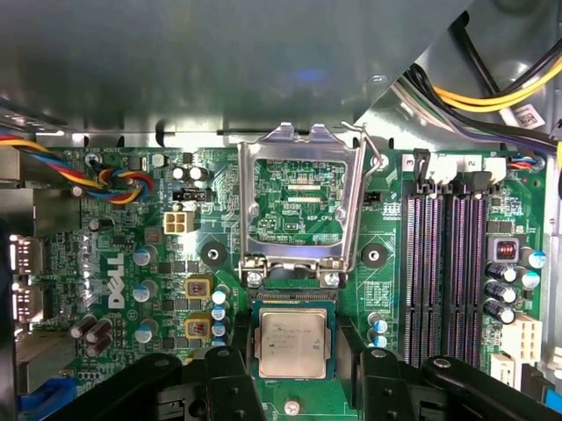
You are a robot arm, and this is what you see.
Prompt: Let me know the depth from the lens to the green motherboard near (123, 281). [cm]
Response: 16.4

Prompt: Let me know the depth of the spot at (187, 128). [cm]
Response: 15.7

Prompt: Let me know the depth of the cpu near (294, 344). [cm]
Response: 15.3

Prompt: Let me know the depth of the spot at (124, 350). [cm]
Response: 16.5

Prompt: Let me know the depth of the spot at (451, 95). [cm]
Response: 13.7

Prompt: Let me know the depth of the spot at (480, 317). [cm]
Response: 15.8

